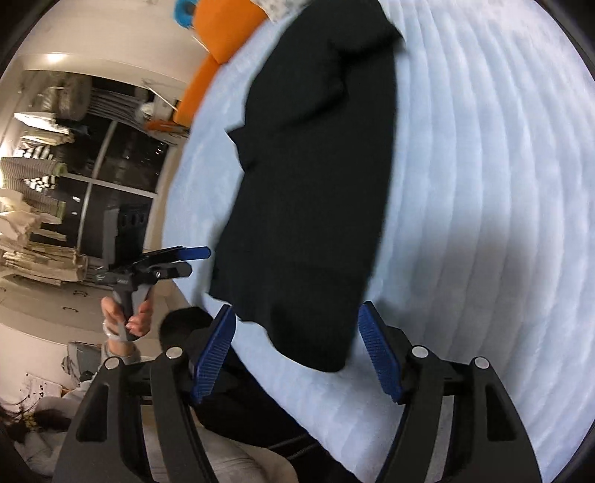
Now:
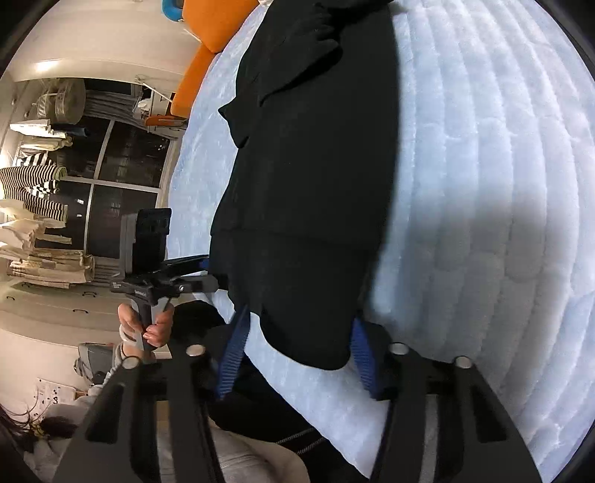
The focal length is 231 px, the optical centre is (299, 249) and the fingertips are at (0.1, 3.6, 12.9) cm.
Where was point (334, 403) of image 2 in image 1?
[322, 405]
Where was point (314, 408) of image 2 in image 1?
[305, 410]
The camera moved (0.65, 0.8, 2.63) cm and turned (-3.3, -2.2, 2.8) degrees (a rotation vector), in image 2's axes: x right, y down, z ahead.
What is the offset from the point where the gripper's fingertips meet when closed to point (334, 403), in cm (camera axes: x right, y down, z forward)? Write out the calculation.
Same point in image 1: (322, 405)
Lens distortion: too large to triangulate
Depth ≈ 13.3 cm
Right of the camera ≈ 2.5 cm
Down from the camera ≈ 10.8 cm
Offset = (right, down, depth) − fingertips = (2.5, 10.8, 13.3) − (0.1, 3.6, 12.9) = (2.4, 7.2, 0.4) cm
If I closed now, would that point be between the fingertips? no
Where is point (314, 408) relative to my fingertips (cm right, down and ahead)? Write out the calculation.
Same point in image 1: (305, 410)
Lens distortion: too large to triangulate
Depth ≈ 14.6 cm
Right of the camera ≈ 1.2 cm
Down from the camera ≈ 12.3 cm
Offset = (right, down, depth) − fingertips = (1.2, 12.3, 14.6) − (0.1, 3.6, 12.9) = (1.1, 8.7, 1.7) cm
If I closed now, would that point be between the fingertips? no
